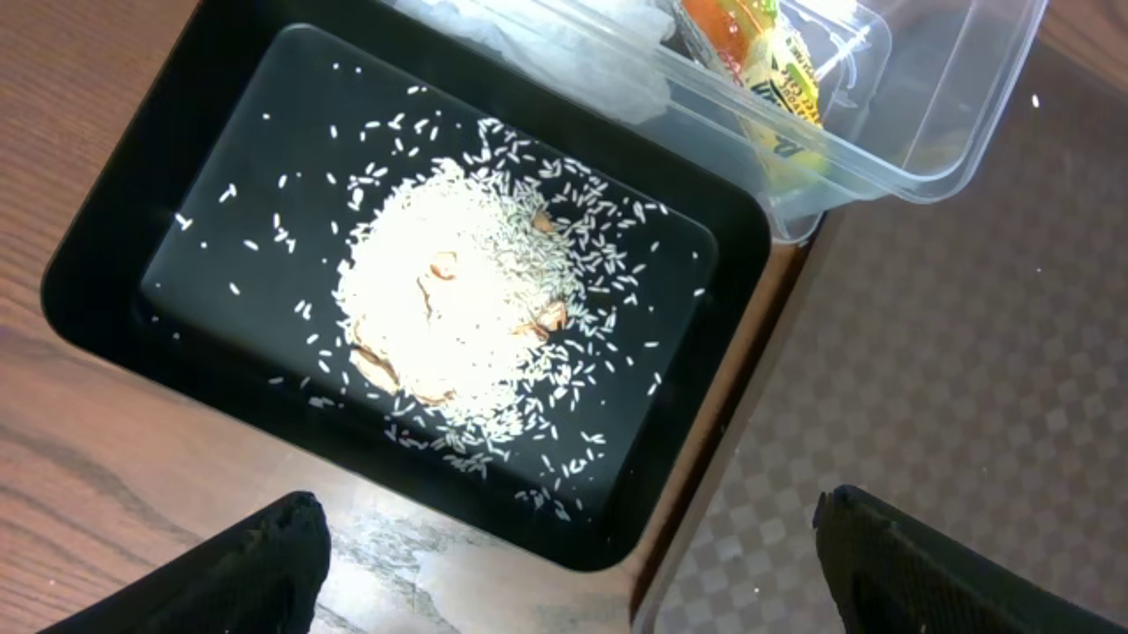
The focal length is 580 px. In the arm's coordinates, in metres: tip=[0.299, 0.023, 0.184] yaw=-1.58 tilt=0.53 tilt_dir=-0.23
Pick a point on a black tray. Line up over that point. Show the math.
Black tray: pixel (178, 231)
Where the gripper would land: (515, 409)
Error right in the image ≈ -0.162 m
Error up in the image ≈ 0.085 m
Image right, in the arm's axes = (cos(yaw), sin(yaw)) = (cos(-1.58), sin(-1.58)) = (-0.009, -1.000)
Image up, in the arm's axes = (-sin(yaw), cos(yaw)) = (1.000, -0.009)
Move = error right * image right + error up * image up = -0.162 * (-0.009, -1.000) + 0.085 * (1.000, -0.009) = (0.086, 0.161) m
Target = tip + move = (0.299, 0.023) + (0.086, 0.161) = (0.385, 0.184) m
Length of the move = sqrt(0.086^2 + 0.161^2) = 0.183 m
Lined up before the move (within 0.02 m)? 0.183 >= 0.02, so no
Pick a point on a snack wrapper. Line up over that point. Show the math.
Snack wrapper: pixel (758, 55)
Where the gripper would land: (515, 409)
Error right in the image ≈ 0.120 m
Error up in the image ≈ 0.181 m
Image right, in the arm's axes = (cos(yaw), sin(yaw)) = (cos(-1.58), sin(-1.58)) = (-0.009, -1.000)
Image up, in the arm's axes = (-sin(yaw), cos(yaw)) = (1.000, -0.009)
Move = error right * image right + error up * image up = 0.120 * (-0.009, -1.000) + 0.181 * (1.000, -0.009) = (0.180, -0.122) m
Target = tip + move = (0.299, 0.023) + (0.180, -0.122) = (0.479, -0.099) m
Length of the move = sqrt(0.180^2 + (-0.122)^2) = 0.217 m
Lined up before the move (within 0.02 m)? 0.217 >= 0.02, so no
